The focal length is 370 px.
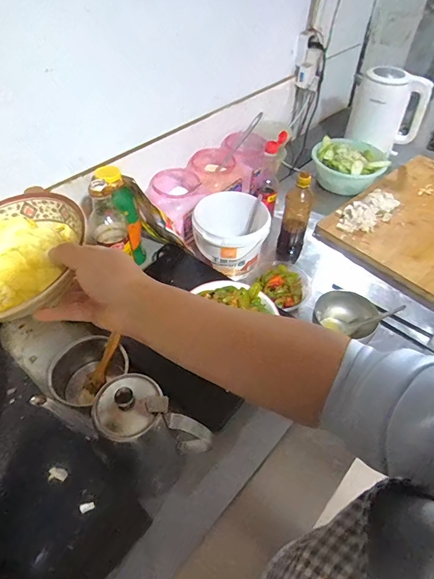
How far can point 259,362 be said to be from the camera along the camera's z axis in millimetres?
341

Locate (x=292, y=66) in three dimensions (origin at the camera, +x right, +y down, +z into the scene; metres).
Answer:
(0.238, -0.701, 1.171)

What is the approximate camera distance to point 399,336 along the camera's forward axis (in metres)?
0.802

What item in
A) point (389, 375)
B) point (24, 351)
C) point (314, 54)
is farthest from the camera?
point (314, 54)

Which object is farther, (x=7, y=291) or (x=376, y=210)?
(x=376, y=210)

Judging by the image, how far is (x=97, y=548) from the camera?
0.456 m

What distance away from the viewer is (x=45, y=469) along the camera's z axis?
0.497m

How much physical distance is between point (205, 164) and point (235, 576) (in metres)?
0.996

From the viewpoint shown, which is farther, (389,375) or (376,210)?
(376,210)

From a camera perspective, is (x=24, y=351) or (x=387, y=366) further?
(x=24, y=351)

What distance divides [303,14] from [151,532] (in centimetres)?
127.3

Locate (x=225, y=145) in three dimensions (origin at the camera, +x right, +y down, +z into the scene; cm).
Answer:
(2.4, -38.8, 100.6)

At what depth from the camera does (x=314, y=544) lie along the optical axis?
0.277 m

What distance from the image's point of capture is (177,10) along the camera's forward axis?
1.224 meters

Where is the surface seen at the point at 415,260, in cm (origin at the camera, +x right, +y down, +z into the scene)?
(47.9, -7.1, 89.8)

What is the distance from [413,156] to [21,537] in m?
1.353

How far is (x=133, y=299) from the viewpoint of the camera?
1.067 feet

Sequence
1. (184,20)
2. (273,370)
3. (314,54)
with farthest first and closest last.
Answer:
(184,20)
(314,54)
(273,370)

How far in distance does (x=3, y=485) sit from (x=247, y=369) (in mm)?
378

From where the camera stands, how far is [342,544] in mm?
265

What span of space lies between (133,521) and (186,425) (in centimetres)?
13.1

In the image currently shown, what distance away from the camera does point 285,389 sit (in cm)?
34.1

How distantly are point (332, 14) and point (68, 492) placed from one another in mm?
1319
